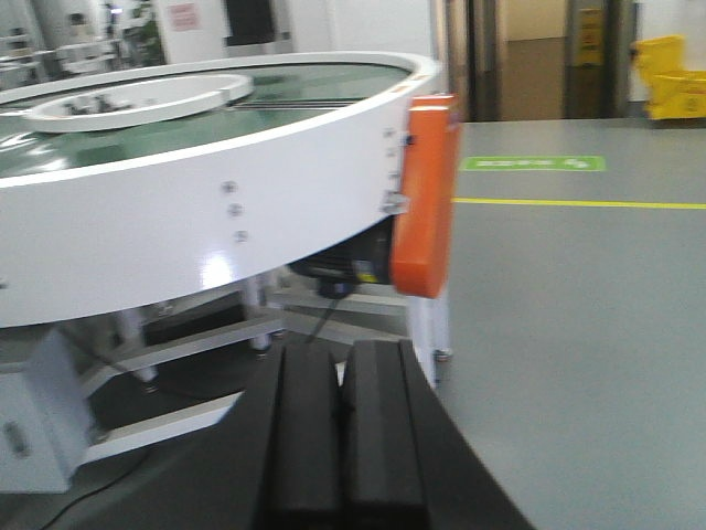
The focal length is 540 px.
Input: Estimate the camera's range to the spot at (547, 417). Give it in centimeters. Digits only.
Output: 134.8
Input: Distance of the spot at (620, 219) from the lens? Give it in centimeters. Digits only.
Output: 232.8
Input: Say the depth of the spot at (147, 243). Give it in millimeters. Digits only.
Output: 850
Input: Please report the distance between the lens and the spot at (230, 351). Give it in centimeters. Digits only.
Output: 170.5
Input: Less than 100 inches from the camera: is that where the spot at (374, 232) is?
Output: yes
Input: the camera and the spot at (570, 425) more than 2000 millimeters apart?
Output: no
